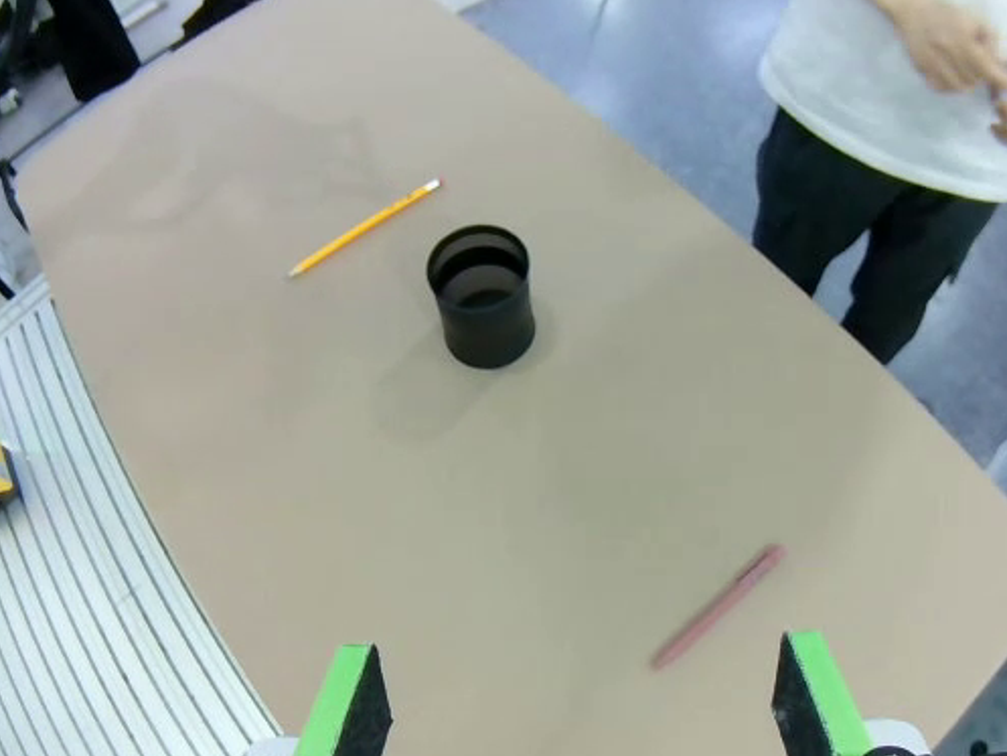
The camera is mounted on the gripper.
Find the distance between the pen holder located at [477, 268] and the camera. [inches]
Around 24.0 in.
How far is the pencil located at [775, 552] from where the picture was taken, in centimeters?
Around 57.5 cm.
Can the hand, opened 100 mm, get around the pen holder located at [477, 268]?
Yes.
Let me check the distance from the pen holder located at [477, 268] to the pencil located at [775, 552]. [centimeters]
Around 34.1 cm.
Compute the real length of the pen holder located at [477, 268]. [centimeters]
Around 12.1 cm.
